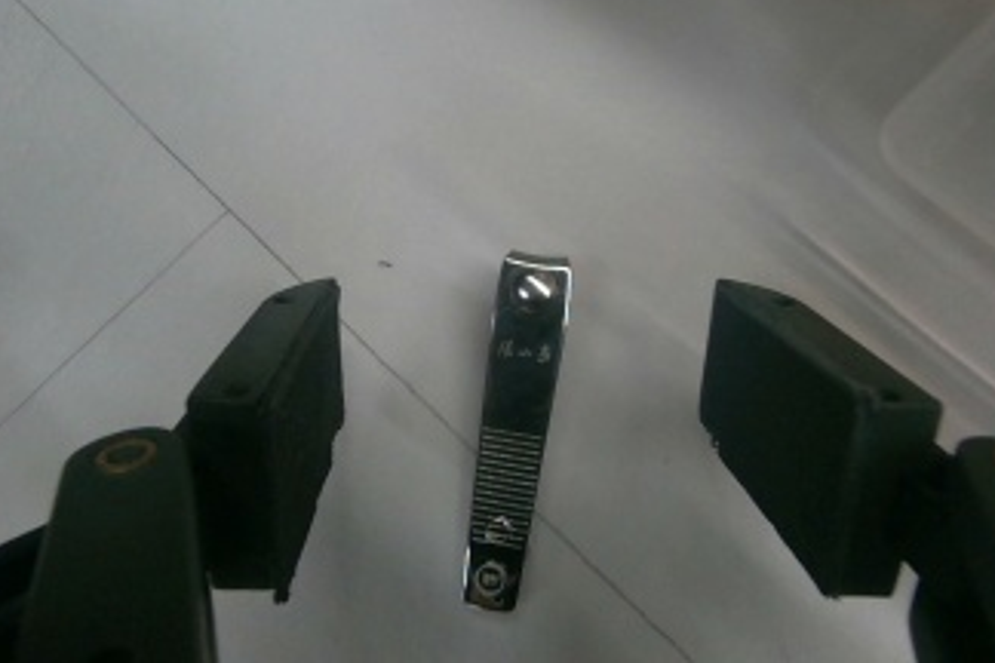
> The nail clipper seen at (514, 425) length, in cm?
5.7 cm
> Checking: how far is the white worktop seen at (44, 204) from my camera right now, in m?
0.131 m
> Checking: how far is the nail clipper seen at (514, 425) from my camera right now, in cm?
10.8 cm
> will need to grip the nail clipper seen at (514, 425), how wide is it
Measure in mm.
10 mm
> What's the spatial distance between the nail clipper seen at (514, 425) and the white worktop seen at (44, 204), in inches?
4.0 in
